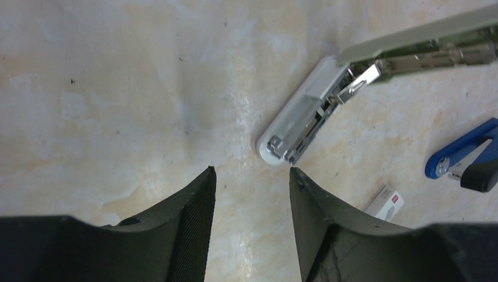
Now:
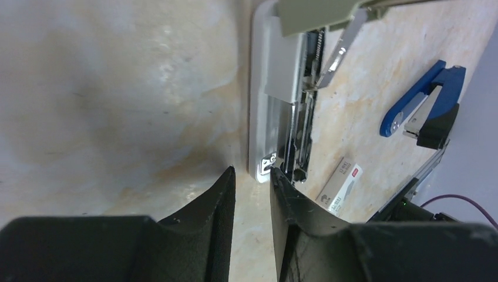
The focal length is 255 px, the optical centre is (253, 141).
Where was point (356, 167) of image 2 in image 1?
[395, 194]
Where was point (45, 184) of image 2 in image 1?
[202, 139]
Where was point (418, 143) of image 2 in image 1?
[462, 184]
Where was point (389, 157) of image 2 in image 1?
[442, 204]
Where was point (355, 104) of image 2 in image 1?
[394, 140]
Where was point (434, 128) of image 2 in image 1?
[478, 172]
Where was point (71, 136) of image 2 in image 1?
[219, 118]
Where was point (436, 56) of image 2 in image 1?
[486, 113]
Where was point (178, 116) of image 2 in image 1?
[267, 120]
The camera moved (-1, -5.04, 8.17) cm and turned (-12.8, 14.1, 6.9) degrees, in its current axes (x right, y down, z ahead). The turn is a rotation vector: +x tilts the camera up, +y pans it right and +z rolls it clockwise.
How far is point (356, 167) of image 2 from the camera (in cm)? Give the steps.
Same point in image 1: (395, 194)
Lens distortion: small
Without the rotation = (395, 194) rotated by (12.8, -14.1, -6.9) degrees = (321, 122)
Parallax in y = 122 - 167 = -45 px
Pixels from centre = 122 - 141 = -19 px
Depth = (focal length · move down - pixels from centre · move ahead) / parallax = (255 · (-5.04) - (-19) · 8.17) / (-45) = (-1285.2 - (-155.23)) / (-45) = -1129.97 / (-45) = 25.1 cm
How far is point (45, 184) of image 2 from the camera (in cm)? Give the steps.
Same point in image 1: (202, 139)
Lens distortion: small
Without the rotation = (202, 139) rotated by (12.8, -14.1, -6.9) degrees = (126, 89)
Parallax in y = 89 - 184 = -95 px
Pixels from centre = 89 - 141 = -52 px
Depth = (focal length · move down - pixels from centre · move ahead) / parallax = (255 · (-5.04) - (-52) · 8.17) / (-95) = (-1285.2 - (-424.84)) / (-95) = -860.36 / (-95) = 9.1 cm
